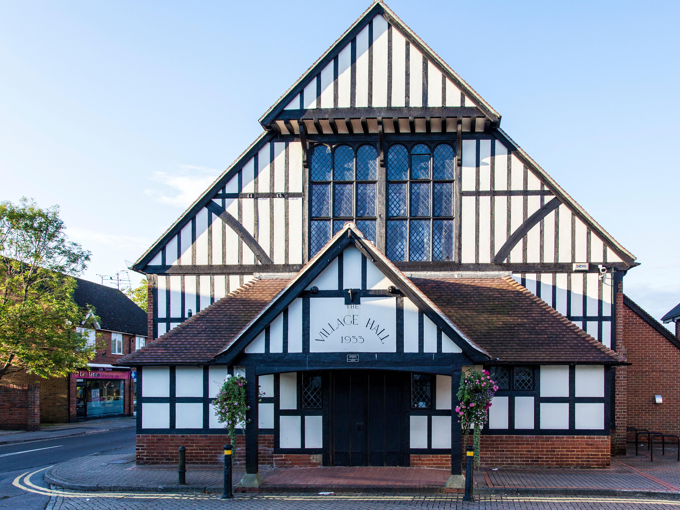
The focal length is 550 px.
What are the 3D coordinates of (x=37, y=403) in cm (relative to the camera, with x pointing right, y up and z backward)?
(-1394, -681, -2522)

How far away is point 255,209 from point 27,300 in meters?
14.9

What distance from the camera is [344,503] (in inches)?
407

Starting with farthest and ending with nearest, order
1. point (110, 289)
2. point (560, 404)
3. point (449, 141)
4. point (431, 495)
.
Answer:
1. point (110, 289)
2. point (449, 141)
3. point (560, 404)
4. point (431, 495)

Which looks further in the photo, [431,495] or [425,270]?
[425,270]

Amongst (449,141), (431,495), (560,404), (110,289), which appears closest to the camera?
(431,495)

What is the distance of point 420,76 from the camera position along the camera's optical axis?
15.6 metres

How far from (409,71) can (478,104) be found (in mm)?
2167

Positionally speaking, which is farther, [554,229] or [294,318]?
[554,229]

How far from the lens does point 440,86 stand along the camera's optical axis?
1552 centimetres

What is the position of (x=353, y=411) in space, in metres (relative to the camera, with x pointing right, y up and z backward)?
(0.32, -3.77, -13.24)

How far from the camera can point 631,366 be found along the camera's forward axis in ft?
57.3

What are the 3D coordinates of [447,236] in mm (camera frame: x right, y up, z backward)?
(3086, 537, -15708)

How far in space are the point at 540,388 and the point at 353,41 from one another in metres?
10.7

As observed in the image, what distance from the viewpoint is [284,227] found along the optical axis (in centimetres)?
1582

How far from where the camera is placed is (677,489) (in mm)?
10911

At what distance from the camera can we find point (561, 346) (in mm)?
13390

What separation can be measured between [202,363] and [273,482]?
332 centimetres

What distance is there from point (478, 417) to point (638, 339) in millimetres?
8999

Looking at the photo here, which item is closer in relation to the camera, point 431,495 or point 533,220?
point 431,495

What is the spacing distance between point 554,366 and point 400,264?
4.82 metres

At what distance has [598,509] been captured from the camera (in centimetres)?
979

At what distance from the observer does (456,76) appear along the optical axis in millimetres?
15380
